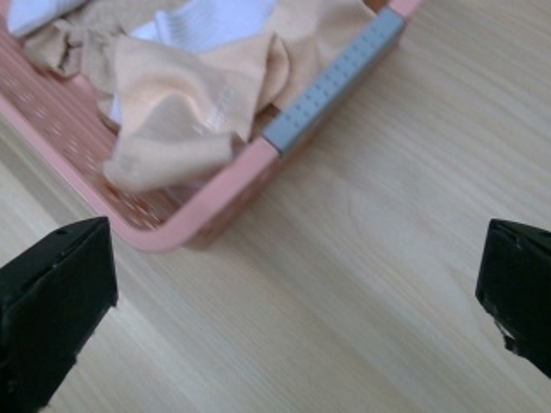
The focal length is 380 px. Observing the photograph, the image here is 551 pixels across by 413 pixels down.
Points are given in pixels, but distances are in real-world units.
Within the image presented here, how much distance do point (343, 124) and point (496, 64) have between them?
0.11 meters

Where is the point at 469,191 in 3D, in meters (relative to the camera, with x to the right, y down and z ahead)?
(0.112, -0.009, 0.221)

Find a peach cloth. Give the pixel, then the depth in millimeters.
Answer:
(174, 121), 174 millimeters

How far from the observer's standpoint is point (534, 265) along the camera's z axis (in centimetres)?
7.3

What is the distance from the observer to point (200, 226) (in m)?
0.14

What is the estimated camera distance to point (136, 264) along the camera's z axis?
21.9 centimetres

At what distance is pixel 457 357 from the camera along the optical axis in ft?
0.65

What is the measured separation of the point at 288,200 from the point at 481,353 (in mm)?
131

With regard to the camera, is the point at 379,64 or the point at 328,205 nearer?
the point at 328,205

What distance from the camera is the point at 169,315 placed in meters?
0.21

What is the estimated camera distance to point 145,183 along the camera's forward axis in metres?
0.14

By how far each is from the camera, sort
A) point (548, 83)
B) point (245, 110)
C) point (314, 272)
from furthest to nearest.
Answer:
point (548, 83) > point (314, 272) > point (245, 110)

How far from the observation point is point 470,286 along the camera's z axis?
0.681 ft

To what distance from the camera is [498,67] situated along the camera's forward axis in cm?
24.0

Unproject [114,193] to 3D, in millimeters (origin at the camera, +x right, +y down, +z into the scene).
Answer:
(-74, -6, 168)

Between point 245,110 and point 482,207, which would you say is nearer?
point 245,110

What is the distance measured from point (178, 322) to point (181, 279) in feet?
0.08

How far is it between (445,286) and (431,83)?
0.414ft
